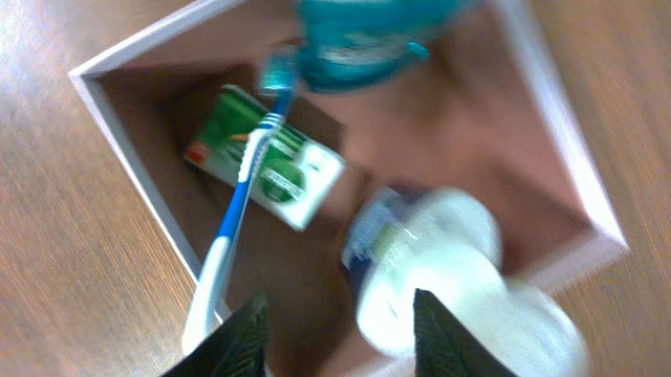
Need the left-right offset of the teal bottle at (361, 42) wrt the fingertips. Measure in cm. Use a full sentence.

To line the gripper up with the teal bottle at (361, 42), it needs to move 1.2 cm right.

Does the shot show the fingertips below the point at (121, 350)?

No.

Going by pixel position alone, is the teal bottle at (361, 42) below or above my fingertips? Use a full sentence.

In the photo, the teal bottle at (361, 42) is above the fingertips.

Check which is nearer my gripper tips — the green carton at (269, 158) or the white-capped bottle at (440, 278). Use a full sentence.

Of the two candidates, the green carton at (269, 158) and the white-capped bottle at (440, 278), the one nearest the TCP is the white-capped bottle.

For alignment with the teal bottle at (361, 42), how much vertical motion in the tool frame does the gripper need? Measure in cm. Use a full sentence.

Looking through the wrist camera, the vertical separation between the gripper's forward line and the teal bottle at (361, 42) is 6.7 cm up.

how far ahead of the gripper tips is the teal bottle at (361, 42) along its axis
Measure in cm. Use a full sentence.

Along the gripper's pointing direction, the teal bottle at (361, 42) lies ahead of the fingertips by 8.4 cm.

